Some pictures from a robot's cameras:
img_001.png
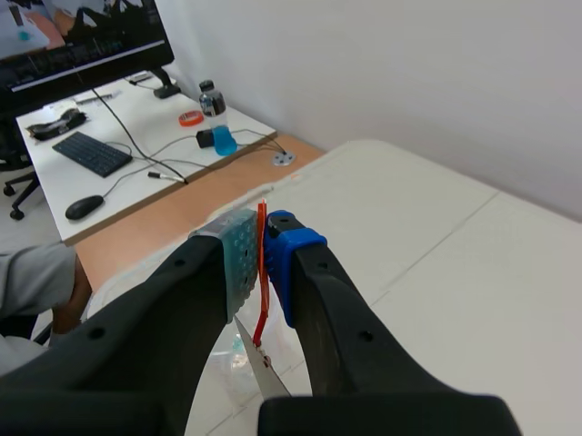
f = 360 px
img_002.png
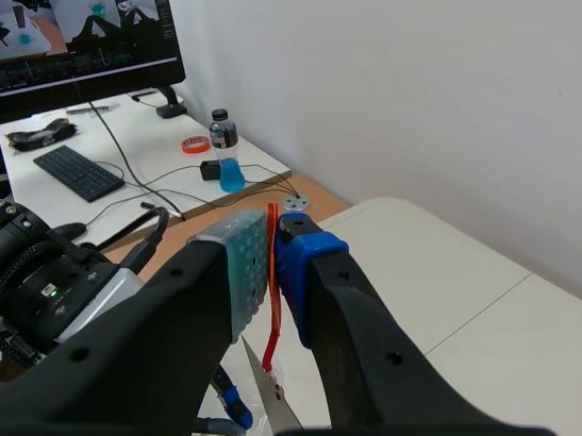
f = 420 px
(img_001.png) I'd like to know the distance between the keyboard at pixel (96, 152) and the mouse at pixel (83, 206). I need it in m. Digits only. 0.344
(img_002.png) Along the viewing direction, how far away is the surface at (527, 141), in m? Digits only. 0.611
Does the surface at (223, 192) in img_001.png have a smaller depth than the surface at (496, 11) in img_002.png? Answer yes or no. No.
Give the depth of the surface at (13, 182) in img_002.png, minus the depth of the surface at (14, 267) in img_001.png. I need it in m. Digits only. 0.233
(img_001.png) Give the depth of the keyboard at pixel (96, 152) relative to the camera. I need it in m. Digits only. 1.242
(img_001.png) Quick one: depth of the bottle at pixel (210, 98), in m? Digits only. 1.001
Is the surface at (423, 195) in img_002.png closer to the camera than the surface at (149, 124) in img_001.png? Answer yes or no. Yes.
